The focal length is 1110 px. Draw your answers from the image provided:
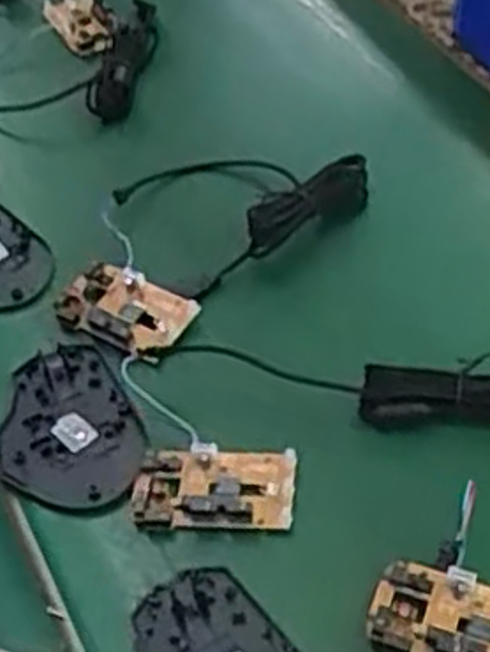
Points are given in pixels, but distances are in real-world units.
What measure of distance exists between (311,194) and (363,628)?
0.285m

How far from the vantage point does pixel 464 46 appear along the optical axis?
32.01 inches

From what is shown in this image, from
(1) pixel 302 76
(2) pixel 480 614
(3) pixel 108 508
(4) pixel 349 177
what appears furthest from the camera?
(1) pixel 302 76

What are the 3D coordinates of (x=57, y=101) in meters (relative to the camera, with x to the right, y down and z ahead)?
(-0.137, -0.163, 0.812)

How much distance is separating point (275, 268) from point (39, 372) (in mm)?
158

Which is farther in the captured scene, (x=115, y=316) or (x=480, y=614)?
(x=115, y=316)

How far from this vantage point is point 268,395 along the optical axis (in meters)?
0.578

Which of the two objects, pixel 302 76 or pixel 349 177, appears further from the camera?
pixel 302 76

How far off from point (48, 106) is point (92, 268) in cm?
19.9

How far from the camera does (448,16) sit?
86.6 cm

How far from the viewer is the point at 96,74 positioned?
830mm

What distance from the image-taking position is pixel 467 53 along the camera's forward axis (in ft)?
2.648

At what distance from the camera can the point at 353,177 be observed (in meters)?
0.725

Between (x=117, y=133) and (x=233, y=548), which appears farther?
(x=117, y=133)

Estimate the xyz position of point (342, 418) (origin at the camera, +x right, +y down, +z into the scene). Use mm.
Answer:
(51, 48, 574)

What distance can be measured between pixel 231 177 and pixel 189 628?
33.5cm

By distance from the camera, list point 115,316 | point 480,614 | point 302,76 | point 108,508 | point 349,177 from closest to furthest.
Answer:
1. point 480,614
2. point 108,508
3. point 115,316
4. point 349,177
5. point 302,76

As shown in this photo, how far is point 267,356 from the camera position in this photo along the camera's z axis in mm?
588

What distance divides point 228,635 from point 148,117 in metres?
0.434

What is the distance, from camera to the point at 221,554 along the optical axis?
52.4cm

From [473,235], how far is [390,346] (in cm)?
13.4

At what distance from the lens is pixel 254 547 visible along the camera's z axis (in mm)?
525

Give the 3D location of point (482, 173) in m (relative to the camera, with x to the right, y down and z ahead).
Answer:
(0.157, -0.101, 0.741)
